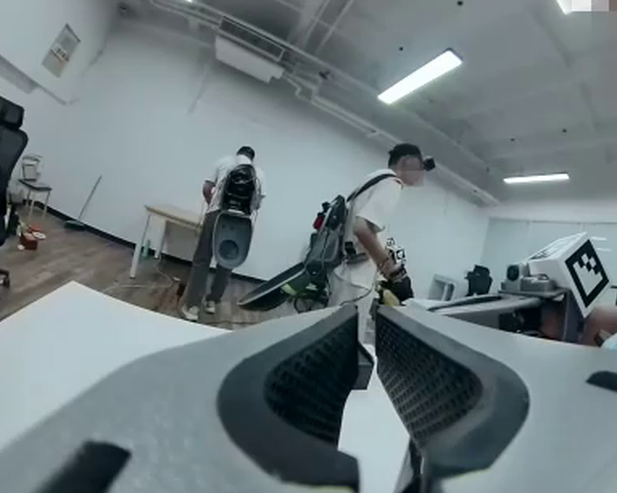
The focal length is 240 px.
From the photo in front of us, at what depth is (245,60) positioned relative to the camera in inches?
110.66

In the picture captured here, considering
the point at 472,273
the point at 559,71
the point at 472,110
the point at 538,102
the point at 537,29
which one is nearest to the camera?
the point at 537,29

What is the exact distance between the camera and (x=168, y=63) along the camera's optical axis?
2.920 m

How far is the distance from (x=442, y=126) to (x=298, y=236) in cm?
367.5

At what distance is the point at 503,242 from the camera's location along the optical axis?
4447mm

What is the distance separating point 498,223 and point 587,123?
9.759 feet

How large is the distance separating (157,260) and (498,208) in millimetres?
6732

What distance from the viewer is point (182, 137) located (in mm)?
3251

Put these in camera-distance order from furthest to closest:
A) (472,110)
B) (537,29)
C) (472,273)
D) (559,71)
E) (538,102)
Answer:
1. (472,273)
2. (472,110)
3. (538,102)
4. (559,71)
5. (537,29)

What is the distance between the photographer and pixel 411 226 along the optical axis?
453.4 cm

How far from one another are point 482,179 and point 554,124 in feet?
7.750

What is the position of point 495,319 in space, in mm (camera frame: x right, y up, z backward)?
(164, -77, -185)

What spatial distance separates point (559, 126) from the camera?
2.425 metres

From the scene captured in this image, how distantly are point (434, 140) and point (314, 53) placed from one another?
300.8 centimetres

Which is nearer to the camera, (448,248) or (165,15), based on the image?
(165,15)

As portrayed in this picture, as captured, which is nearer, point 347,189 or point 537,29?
point 537,29

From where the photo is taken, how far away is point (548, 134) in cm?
278.0

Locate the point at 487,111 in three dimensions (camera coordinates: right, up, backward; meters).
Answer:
(3.059, 2.249, -3.042)

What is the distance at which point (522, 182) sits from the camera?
161.86 inches

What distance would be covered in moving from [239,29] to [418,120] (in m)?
2.947

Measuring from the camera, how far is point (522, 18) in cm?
117.4

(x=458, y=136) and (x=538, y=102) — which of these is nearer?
(x=538, y=102)

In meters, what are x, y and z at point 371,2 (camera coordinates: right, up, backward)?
(0.586, 2.778, -1.859)
